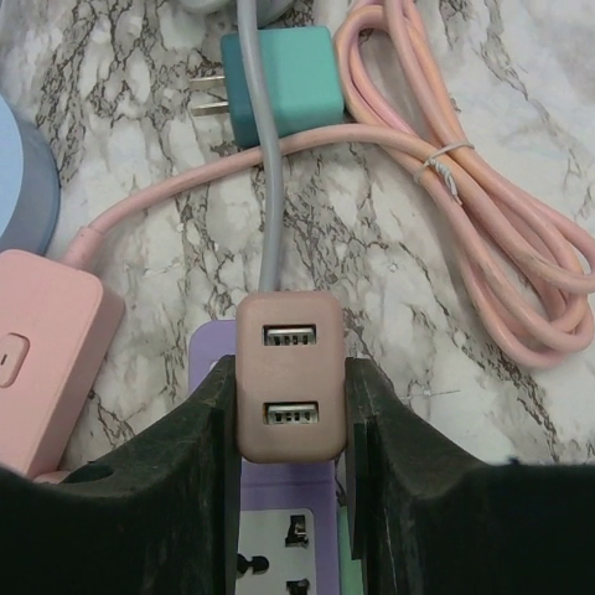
<question>Is the plug at (288, 321) thinner than 57 mm across? True or false?</question>
<answer>True</answer>
<question>Express, in the camera's frame, the shift needed to bring the purple power strip at (278, 486) to the location of the plug at (288, 321): left/right, up/down, forward/back. I need it in mm. Positive means left and up and forward.</question>
<answer>-7, 56, -49</answer>
